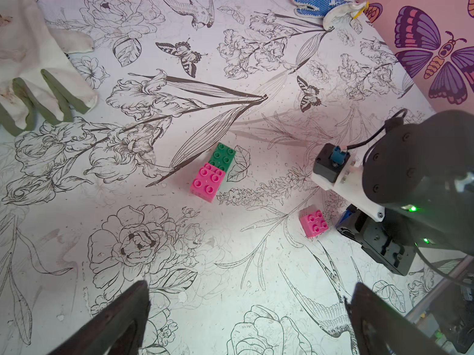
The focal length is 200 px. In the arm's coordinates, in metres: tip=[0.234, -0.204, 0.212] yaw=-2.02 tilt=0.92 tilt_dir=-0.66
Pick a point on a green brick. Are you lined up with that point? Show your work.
Green brick: pixel (222, 155)
Spot straight below the gripper: (211, 282)
Gap right in the image ≈ 0.002 m
Gap up in the image ≈ 0.165 m
Image right, in the arm's axes = (cos(yaw), sin(yaw)) = (cos(-2.02), sin(-2.02)) = (-0.434, -0.901)
Image up, in the arm's axes = (-sin(yaw), cos(yaw)) = (0.901, -0.434)
Move = gap right × image right + gap up × image up = 0.002 × (-0.434, -0.901) + 0.165 × (0.901, -0.434) = (0.148, -0.073) m
Target = tip + move = (0.234, -0.204) + (0.148, -0.073) = (0.382, -0.277) m
Length of the move = √(0.148² + (-0.073)²) = 0.165 m
Lined up (within 0.02 m)? 0.165 ≥ 0.02, so no
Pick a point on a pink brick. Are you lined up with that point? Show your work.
Pink brick: pixel (313, 224)
Spot straight below the gripper: (211, 282)
Gap right in the image ≈ 0.150 m
Gap up in the image ≈ 0.074 m
Image right, in the arm's axes = (cos(yaw), sin(yaw)) = (cos(-2.02), sin(-2.02)) = (-0.434, -0.901)
Image up, in the arm's axes = (-sin(yaw), cos(yaw)) = (0.901, -0.434)
Move = gap right × image right + gap up × image up = 0.150 × (-0.434, -0.901) + 0.074 × (0.901, -0.434) = (0.002, -0.167) m
Target = tip + move = (0.234, -0.204) + (0.002, -0.167) = (0.236, -0.371) m
Length of the move = √(0.002² + (-0.167)²) = 0.167 m
Lined up (within 0.02 m)? 0.167 ≥ 0.02, so no
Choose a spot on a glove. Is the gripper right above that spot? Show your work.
Glove: pixel (24, 77)
Spot straight below the gripper: (211, 282)
Gap right in the image ≈ -0.279 m
Gap up in the image ≈ 0.247 m
Image right, in the arm's axes = (cos(yaw), sin(yaw)) = (cos(-2.02), sin(-2.02)) = (-0.434, -0.901)
Image up, in the arm's axes = (-sin(yaw), cos(yaw)) = (0.901, -0.434)
Move = gap right × image right + gap up × image up = -0.279 × (-0.434, -0.901) + 0.247 × (0.901, -0.434) = (0.344, 0.144) m
Target = tip + move = (0.234, -0.204) + (0.344, 0.144) = (0.578, -0.060) m
Length of the move = √(0.344² + 0.144²) = 0.373 m
Lined up (within 0.02 m)? 0.373 ≥ 0.02, so no
